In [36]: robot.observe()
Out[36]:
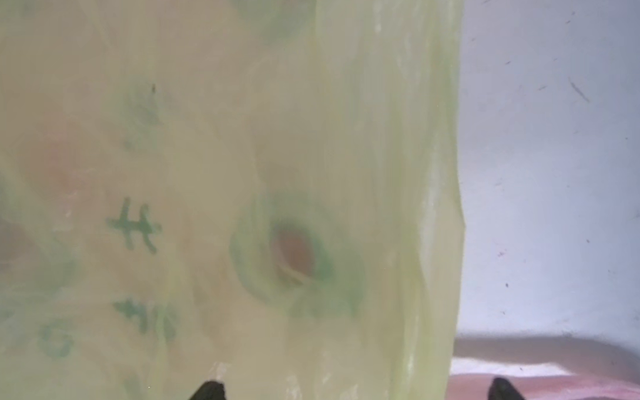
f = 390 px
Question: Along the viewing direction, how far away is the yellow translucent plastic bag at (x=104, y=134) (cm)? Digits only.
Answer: 15.8

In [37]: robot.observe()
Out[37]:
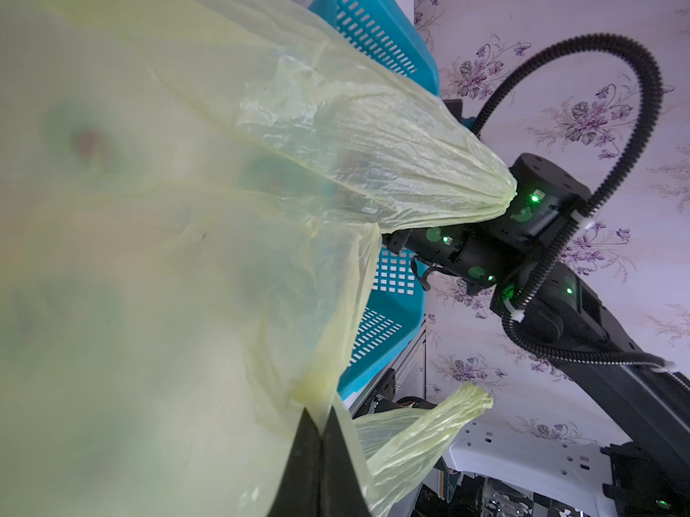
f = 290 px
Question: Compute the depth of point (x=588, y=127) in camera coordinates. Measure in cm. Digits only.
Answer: 55.9

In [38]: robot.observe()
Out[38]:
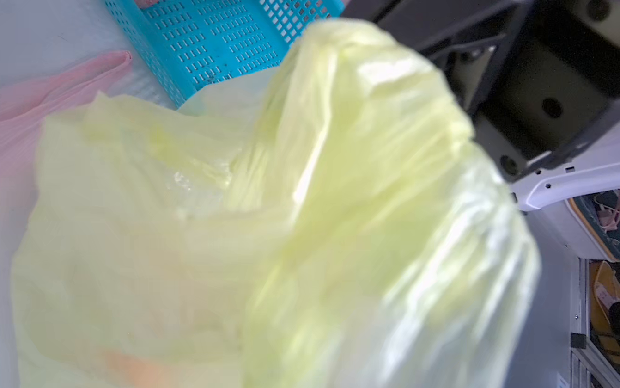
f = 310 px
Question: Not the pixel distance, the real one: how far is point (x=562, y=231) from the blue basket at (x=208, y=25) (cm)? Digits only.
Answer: 90.9

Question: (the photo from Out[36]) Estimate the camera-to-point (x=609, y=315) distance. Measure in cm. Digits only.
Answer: 14.3

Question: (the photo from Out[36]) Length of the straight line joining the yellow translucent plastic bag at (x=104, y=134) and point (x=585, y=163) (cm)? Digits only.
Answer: 18.1

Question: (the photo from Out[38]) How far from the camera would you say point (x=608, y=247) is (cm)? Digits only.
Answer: 78.9

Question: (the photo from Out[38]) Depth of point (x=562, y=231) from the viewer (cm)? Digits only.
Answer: 81.0

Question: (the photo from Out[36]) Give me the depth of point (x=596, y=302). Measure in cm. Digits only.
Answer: 14.3

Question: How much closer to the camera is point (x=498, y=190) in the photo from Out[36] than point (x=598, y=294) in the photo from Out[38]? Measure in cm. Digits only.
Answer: 123.6

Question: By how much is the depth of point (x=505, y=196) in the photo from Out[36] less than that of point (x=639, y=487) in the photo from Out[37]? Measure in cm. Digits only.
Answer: 16.5

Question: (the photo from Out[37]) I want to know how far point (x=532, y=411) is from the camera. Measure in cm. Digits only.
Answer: 75.5

